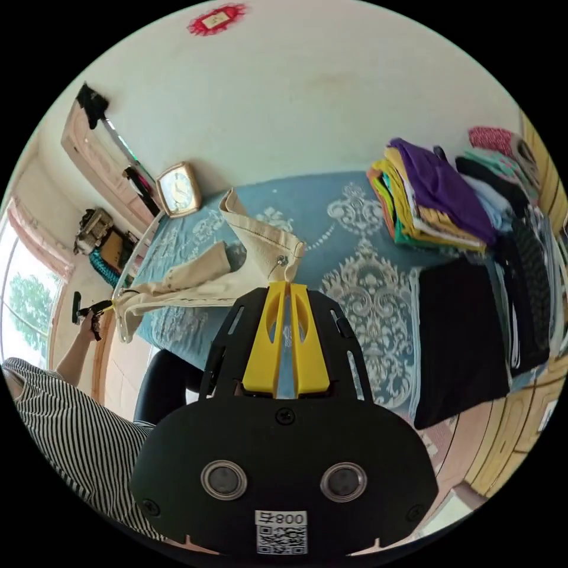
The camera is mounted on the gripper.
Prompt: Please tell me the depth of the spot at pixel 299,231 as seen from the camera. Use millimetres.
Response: 629

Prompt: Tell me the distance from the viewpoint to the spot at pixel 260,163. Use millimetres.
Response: 807

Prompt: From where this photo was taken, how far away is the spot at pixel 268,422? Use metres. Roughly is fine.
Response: 0.04

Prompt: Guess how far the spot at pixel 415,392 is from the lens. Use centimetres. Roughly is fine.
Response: 28

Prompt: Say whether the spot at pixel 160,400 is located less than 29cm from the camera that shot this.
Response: no

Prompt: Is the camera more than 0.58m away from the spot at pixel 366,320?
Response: no

